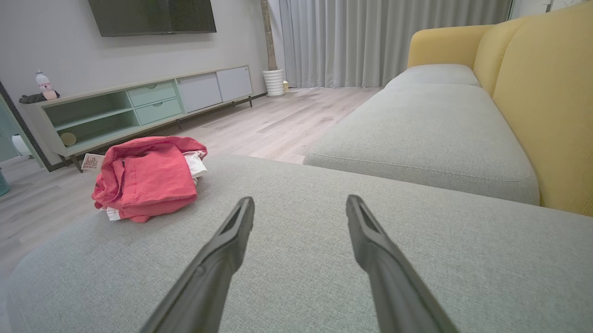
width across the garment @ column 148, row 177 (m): 0.15
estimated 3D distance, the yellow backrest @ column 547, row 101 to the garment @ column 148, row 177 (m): 0.92
